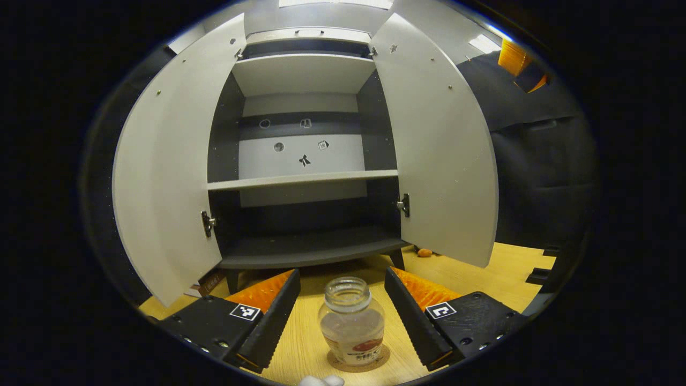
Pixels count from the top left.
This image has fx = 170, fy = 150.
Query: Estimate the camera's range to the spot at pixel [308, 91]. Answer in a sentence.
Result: The range from the camera to the spot at pixel [308, 91] is 57 cm.
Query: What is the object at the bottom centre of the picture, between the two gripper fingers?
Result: It is a clear jar with a label on its front.
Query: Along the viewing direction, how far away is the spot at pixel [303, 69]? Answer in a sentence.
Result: The depth of the spot at pixel [303, 69] is 41 cm.
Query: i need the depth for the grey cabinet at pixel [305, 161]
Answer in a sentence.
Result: The camera's distance to the grey cabinet at pixel [305, 161] comes out to 61 cm.
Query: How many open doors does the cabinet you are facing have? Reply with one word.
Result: Two
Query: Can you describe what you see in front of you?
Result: A white and dark grey cabinet stands with its doors open on a light wooden surface, with a clear jar between two black and orange gripper fingers in front of it.
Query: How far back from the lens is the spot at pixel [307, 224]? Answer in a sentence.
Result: The range from the camera to the spot at pixel [307, 224] is 61 cm.
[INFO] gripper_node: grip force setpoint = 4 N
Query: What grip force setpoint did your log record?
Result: 4 N
